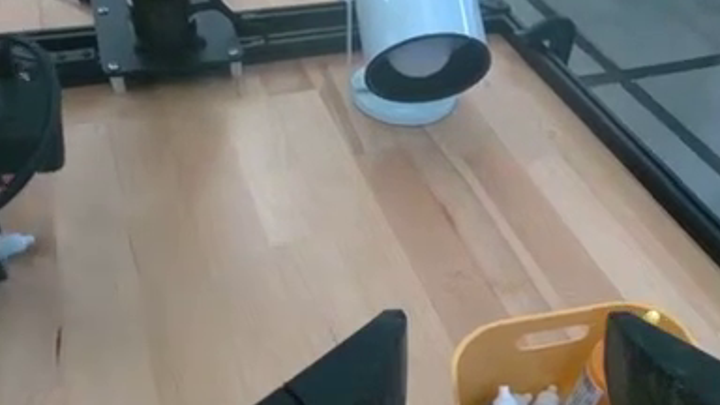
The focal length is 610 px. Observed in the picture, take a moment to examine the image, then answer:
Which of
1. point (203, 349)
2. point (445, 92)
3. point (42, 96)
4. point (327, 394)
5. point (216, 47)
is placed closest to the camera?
point (327, 394)

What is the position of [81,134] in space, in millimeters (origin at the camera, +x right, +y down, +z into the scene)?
(-235, -57, 559)

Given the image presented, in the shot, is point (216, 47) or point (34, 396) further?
point (216, 47)

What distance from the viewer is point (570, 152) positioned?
56.6 cm

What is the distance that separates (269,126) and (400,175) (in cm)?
13.2

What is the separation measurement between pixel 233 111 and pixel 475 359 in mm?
361

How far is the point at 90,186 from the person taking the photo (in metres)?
0.513

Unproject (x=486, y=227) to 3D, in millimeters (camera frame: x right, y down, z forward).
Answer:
(105, 21, 490)

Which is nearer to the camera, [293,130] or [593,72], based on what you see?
[293,130]

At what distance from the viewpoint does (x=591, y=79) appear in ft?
7.726

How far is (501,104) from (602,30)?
2.340 metres

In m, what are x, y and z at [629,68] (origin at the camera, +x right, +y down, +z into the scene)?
(1.113, -0.557, 2.424)

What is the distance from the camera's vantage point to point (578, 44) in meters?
2.563

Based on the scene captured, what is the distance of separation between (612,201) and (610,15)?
2.584 m

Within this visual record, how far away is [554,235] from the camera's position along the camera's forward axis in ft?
1.595

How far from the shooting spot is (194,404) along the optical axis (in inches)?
14.74

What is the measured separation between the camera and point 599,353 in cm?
31.3

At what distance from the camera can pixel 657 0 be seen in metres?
2.895

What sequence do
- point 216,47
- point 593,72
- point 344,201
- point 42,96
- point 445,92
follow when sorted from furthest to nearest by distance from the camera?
point 593,72, point 216,47, point 445,92, point 344,201, point 42,96

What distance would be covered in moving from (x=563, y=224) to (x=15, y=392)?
404 mm

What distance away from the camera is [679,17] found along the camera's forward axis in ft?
9.111

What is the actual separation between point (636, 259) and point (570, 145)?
0.148m

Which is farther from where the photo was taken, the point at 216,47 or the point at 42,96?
the point at 216,47
